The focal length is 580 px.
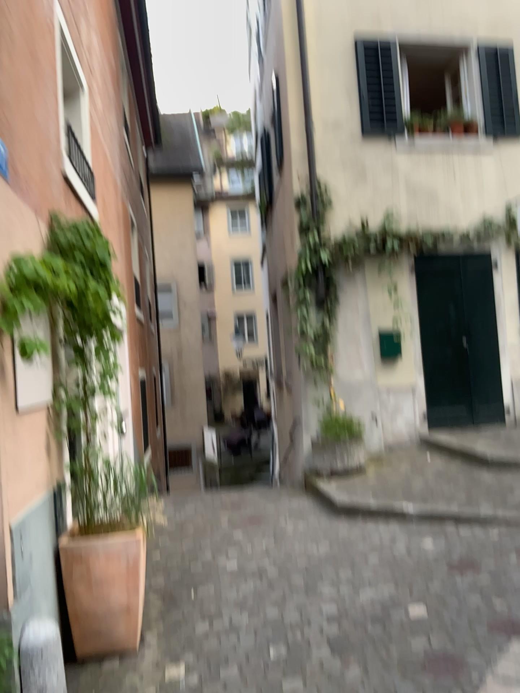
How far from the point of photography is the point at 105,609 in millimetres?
3008

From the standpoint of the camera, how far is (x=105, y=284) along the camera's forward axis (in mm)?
3379

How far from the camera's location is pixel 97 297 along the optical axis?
3.28 m

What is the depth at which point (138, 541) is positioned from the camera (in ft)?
10.0

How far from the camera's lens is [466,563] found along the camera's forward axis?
11.4 ft

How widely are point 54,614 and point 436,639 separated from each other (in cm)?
180

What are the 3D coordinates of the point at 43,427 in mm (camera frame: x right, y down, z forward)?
(-1043, 399, 2785)

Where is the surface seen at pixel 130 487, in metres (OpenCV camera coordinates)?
(-0.71, 0.77, 3.14)

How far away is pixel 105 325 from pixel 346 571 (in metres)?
2.11

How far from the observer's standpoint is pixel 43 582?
8.40 ft

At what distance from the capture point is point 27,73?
3.22m

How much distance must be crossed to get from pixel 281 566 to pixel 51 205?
2.72 meters

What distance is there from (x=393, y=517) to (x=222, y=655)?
2191 mm

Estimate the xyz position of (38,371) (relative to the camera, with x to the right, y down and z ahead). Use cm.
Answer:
(-103, 12, 269)

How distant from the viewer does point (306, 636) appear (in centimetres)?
288

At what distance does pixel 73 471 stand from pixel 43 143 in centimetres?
189

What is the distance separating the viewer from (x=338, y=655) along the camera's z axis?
2656 millimetres
